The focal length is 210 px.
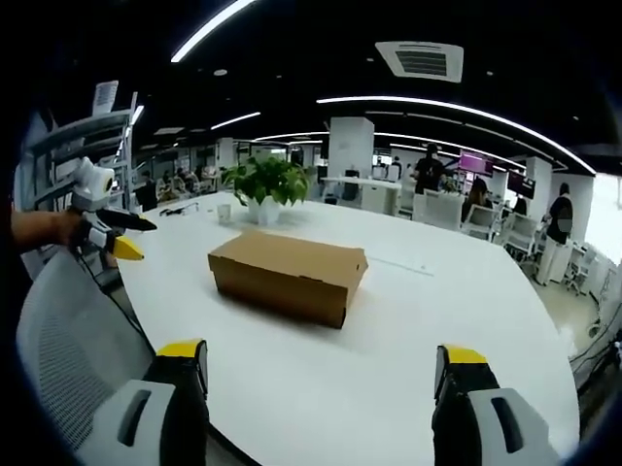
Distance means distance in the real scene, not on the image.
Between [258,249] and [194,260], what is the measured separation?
0.925ft

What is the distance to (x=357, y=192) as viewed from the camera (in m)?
4.854

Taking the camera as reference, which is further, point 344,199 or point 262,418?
point 344,199

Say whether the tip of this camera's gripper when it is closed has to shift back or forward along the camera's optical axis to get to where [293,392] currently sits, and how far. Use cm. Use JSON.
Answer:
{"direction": "forward", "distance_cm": 9.4}

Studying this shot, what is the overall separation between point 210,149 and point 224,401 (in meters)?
7.007

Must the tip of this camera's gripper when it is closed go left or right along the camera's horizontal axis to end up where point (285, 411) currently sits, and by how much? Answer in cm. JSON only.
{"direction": "left", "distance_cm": 5.4}

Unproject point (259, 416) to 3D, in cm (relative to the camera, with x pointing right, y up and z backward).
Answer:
(-7.3, -20.5, -18.1)

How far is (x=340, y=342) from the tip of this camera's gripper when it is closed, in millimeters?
210

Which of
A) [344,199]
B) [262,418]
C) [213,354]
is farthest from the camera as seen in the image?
[344,199]

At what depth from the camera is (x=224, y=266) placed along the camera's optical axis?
1.250 feet

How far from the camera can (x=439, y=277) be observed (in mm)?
511

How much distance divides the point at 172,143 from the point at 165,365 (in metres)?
7.101

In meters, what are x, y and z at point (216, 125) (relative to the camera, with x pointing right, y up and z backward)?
(-3.091, 3.689, -4.729)

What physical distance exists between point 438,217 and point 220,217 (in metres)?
2.079

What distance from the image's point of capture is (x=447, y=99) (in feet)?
8.314

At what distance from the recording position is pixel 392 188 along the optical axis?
3.057 m

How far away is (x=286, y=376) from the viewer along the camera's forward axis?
24.6 centimetres

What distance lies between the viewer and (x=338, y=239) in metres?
0.742

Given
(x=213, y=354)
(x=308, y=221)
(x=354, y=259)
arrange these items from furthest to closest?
(x=308, y=221) > (x=354, y=259) > (x=213, y=354)

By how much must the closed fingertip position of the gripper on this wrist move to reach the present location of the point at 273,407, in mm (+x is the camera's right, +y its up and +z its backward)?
(-70, -143, -69)

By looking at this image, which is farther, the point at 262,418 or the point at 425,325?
the point at 425,325

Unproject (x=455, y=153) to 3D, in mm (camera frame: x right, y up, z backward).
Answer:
(4168, 2955, -4836)

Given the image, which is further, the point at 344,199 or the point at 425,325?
the point at 344,199

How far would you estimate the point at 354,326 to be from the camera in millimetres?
348

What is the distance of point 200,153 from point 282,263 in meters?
6.816

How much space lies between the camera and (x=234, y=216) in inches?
39.49

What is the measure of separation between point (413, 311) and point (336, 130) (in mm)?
5909
